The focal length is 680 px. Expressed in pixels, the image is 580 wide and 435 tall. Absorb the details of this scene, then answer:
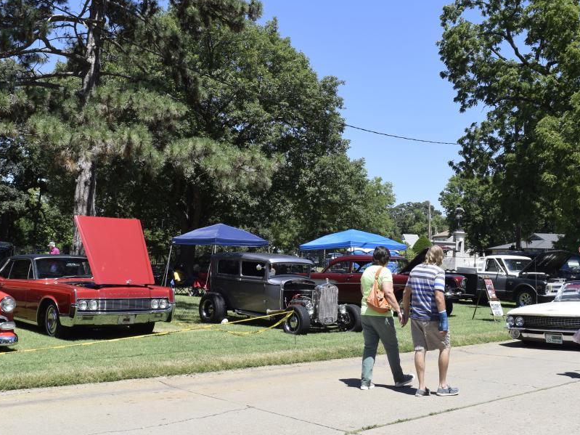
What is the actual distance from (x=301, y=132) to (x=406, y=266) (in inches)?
447

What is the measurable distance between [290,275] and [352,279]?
15.1 ft

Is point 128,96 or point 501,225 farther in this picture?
point 501,225

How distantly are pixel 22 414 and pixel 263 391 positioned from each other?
284 cm

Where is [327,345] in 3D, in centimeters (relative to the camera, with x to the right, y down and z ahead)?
(65, 223, 1200)

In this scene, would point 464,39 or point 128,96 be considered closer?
point 128,96

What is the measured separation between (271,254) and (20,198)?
2975 centimetres

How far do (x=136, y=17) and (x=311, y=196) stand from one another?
1302cm

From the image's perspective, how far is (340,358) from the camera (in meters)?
11.1

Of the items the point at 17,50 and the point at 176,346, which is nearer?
the point at 176,346

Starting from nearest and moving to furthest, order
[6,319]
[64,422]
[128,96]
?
[64,422] < [6,319] < [128,96]

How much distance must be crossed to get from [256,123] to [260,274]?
13.5 metres

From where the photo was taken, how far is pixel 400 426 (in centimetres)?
660

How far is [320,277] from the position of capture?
19811 millimetres

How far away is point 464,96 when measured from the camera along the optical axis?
104 ft

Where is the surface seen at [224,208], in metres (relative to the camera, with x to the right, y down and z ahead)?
(-2.94, -0.43, 30.38)

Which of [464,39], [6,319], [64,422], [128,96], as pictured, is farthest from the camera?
[464,39]

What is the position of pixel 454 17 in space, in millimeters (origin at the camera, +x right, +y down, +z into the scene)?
(7533, -9228, 31564)

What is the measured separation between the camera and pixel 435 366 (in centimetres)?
1054

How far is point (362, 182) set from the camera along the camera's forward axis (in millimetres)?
34298

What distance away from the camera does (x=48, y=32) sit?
16.8m

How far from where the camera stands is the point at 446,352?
26.2 feet

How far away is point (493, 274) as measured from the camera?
81.6 feet
